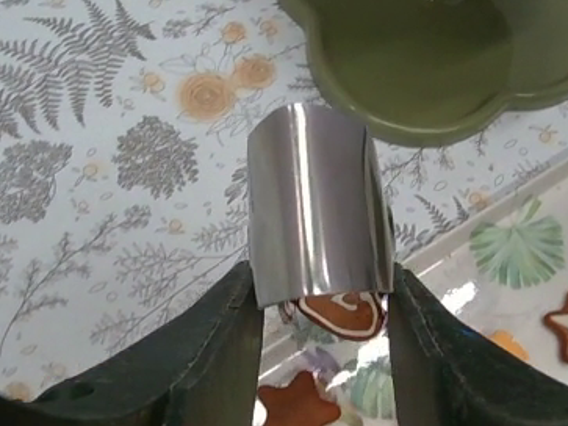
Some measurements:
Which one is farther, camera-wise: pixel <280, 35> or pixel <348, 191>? pixel <280, 35>
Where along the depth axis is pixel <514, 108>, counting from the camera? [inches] 18.0
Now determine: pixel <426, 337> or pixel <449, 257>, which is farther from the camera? pixel <449, 257>
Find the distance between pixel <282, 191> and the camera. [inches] 5.1
